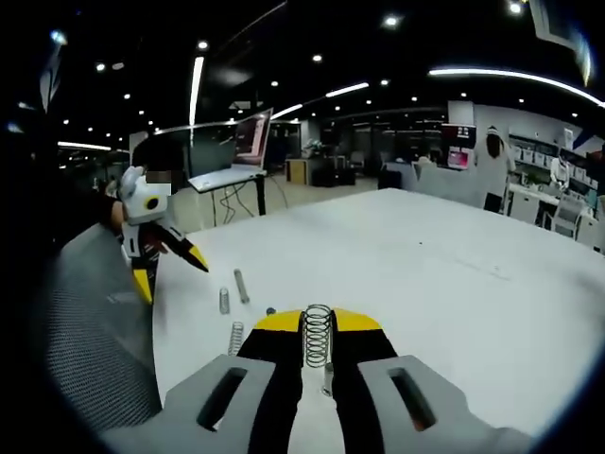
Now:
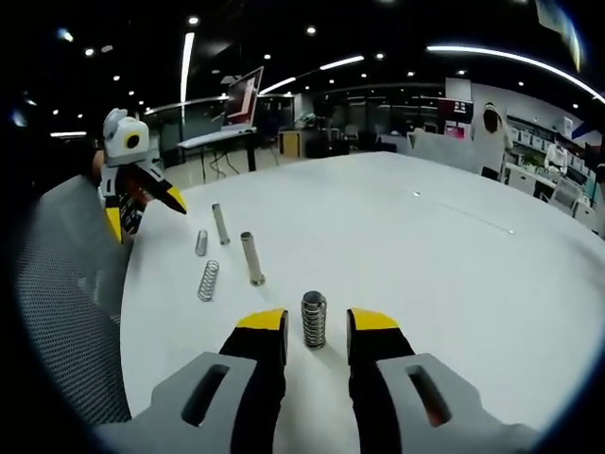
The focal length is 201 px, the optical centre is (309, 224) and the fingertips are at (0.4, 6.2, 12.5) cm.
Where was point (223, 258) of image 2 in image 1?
[246, 317]
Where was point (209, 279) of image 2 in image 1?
[237, 338]
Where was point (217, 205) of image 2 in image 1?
[239, 272]
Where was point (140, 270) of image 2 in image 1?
[165, 321]
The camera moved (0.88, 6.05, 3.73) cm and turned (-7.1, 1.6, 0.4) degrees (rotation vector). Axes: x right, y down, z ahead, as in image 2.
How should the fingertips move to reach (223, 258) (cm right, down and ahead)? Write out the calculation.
Same point in image 1: (246, 317)
Lens distortion: too large to triangulate
Depth by eye ≈ 23.9 cm
Right of the camera ≈ -11.1 cm
Down from the camera ≈ 4.4 cm
From the fingertips = (right, down, depth) - fingertips = (-11.1, 4.4, 23.9) - (0.4, 6.2, 12.5) = (-11.5, -1.8, 11.4) cm
Between the fingers? no
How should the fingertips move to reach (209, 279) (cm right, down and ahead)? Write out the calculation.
Same point in image 1: (237, 338)
Lens distortion: too large to triangulate
Depth by eye ≈ 20.2 cm
Right of the camera ≈ -11.4 cm
Down from the camera ≈ 6.3 cm
From the fingertips = (right, down, depth) - fingertips = (-11.4, 6.3, 20.2) - (0.4, 6.2, 12.5) = (-11.8, 0.1, 7.7) cm
Between the fingers? no
